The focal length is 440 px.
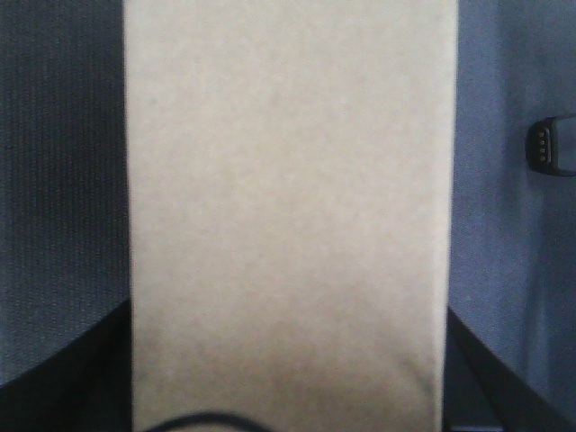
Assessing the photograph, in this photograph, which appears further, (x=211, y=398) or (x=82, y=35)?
(x=82, y=35)

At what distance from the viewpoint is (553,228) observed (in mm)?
376

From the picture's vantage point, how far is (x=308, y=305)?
73 millimetres

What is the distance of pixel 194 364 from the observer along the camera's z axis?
7.5cm

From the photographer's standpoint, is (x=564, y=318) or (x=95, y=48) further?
(x=564, y=318)

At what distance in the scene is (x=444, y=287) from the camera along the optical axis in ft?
0.24

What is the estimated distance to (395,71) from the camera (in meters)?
0.07

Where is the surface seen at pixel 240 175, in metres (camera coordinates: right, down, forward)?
(-0.006, -0.004, 0.074)

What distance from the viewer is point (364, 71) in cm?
7.2

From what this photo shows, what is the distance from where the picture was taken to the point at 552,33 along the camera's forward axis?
1.236ft

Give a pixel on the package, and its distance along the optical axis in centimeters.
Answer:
(288,217), 7.3 centimeters

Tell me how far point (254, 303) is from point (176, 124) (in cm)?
3.3

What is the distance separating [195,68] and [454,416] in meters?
0.07

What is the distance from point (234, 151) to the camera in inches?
2.92

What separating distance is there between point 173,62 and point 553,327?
416 millimetres

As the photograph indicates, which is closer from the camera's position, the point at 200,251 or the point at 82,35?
the point at 200,251

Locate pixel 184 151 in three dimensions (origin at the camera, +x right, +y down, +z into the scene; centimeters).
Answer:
(-1.6, -0.8, 7.5)
